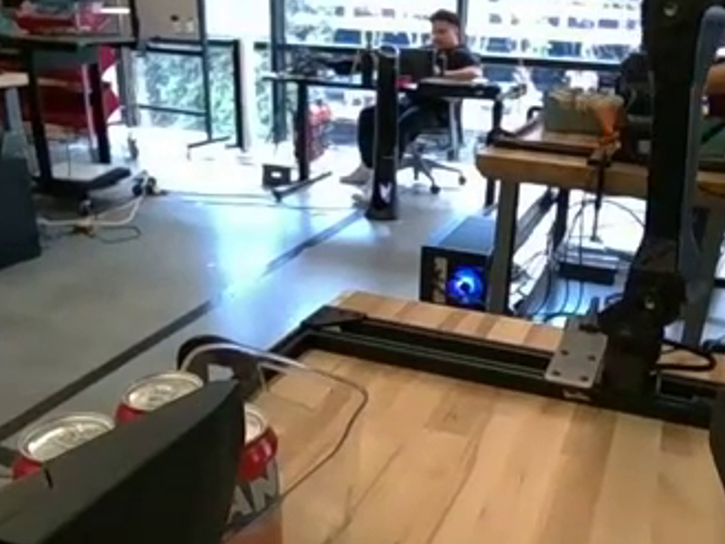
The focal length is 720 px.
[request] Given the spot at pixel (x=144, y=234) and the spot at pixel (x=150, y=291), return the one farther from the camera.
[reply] The spot at pixel (x=144, y=234) is further.
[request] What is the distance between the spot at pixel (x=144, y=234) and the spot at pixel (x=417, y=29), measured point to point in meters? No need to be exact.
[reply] 2.0m or so.
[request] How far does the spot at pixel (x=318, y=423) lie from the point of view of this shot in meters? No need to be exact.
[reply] 0.7m.
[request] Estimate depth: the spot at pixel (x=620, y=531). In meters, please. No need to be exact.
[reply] Estimated at 0.5m.
